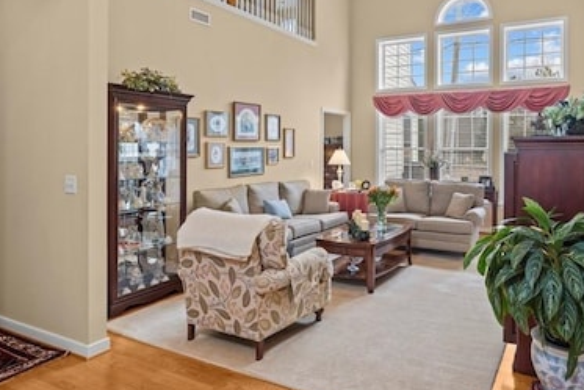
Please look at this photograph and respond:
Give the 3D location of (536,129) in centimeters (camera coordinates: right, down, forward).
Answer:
(204, -54, 329)

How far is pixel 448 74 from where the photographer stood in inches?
295

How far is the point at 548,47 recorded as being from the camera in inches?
254

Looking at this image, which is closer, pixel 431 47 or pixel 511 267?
pixel 511 267

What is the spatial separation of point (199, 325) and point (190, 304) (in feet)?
0.56

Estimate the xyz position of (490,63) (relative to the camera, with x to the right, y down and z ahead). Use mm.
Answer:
(3544, -2331, 6993)

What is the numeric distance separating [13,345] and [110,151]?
1603mm

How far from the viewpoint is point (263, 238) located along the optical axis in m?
3.18

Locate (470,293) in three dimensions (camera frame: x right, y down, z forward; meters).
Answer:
(1.86, 1.01, 4.38)

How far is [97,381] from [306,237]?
3071 millimetres

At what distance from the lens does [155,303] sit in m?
4.65

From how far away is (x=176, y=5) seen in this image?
510 cm

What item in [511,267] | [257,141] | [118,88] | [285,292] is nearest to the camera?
[511,267]

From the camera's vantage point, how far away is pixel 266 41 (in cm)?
648

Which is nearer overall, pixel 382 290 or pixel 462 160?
pixel 382 290

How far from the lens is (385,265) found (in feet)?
17.2

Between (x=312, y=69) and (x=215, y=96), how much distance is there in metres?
2.39

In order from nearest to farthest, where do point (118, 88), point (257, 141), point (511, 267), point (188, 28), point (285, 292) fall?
point (511, 267)
point (285, 292)
point (118, 88)
point (188, 28)
point (257, 141)

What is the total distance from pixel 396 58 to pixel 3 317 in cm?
690

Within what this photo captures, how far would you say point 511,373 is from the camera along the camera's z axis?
289cm

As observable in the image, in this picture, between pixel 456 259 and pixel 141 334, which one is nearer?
pixel 141 334

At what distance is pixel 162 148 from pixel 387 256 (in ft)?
9.85

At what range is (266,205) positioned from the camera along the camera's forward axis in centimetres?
613
